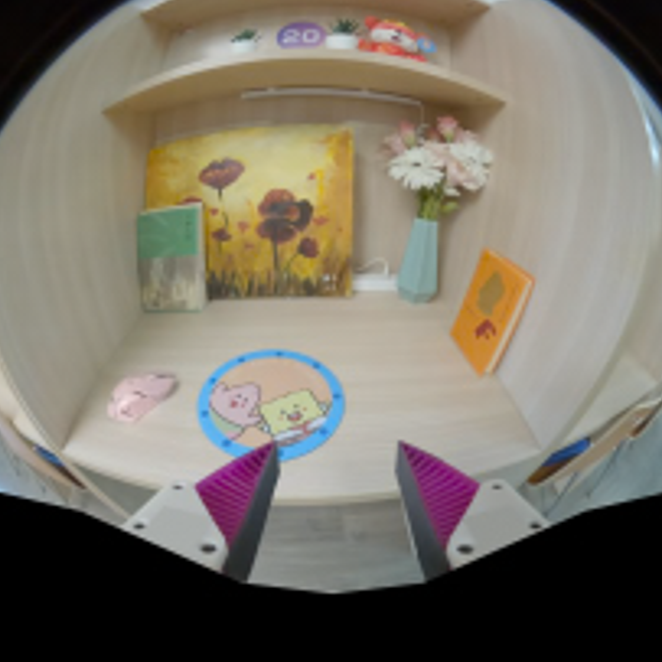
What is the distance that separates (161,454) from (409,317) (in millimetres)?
536

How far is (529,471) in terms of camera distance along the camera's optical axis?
0.354 metres

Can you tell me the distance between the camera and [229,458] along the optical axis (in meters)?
0.315

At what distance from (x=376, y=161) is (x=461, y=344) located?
0.455 m

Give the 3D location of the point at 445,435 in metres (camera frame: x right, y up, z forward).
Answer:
(0.158, -0.144, 0.354)

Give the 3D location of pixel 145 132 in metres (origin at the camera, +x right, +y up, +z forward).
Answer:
(-0.443, 0.475, 0.427)

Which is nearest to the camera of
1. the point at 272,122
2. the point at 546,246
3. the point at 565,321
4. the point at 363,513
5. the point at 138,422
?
the point at 565,321

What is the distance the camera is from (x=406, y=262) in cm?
61.0

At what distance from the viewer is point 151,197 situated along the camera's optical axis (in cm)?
52.3

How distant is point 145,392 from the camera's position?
351 millimetres

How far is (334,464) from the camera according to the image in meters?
0.319

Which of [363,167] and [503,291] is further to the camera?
[363,167]

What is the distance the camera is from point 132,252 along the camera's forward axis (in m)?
0.512

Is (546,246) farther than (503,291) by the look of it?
No

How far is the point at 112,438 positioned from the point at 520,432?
2.021ft

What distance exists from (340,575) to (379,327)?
0.881m

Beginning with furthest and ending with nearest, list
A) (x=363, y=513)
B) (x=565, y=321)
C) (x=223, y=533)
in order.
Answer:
(x=363, y=513), (x=565, y=321), (x=223, y=533)

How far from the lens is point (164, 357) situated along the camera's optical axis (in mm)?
464

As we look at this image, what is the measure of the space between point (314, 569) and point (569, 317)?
104.4 centimetres

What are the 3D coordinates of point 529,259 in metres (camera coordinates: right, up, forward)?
(0.311, 0.114, 0.356)

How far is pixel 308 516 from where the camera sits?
3.022 feet

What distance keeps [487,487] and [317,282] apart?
22.97 inches

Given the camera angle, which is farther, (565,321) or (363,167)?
(363,167)
